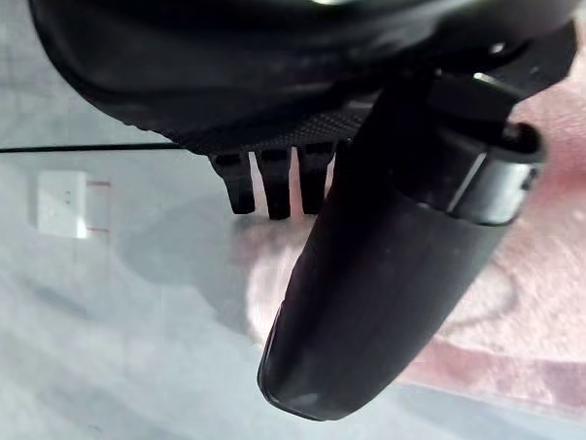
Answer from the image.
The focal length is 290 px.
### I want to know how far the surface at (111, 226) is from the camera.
Somewhere near 395 mm.

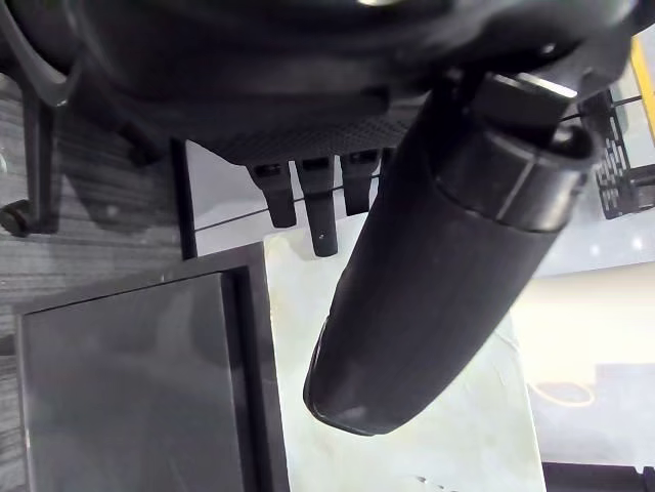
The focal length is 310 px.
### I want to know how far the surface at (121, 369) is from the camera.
Somewhere near 300 mm.

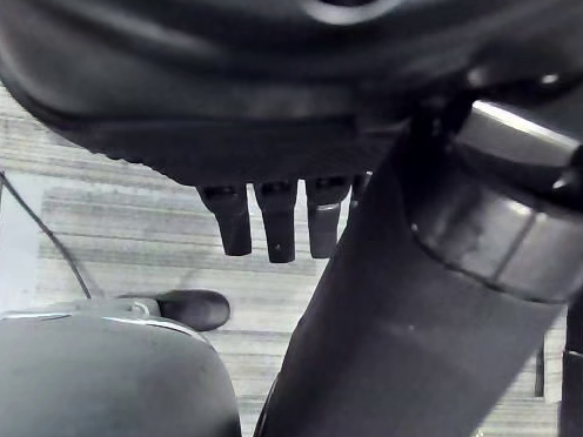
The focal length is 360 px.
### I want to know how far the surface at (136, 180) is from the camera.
Somewhere near 595 mm.

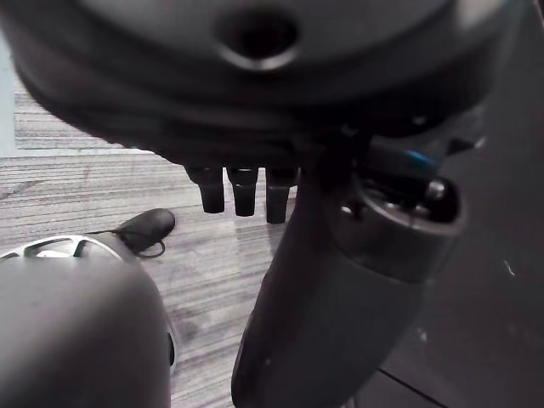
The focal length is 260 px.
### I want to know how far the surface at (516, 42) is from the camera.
Somewhere near 178 mm.

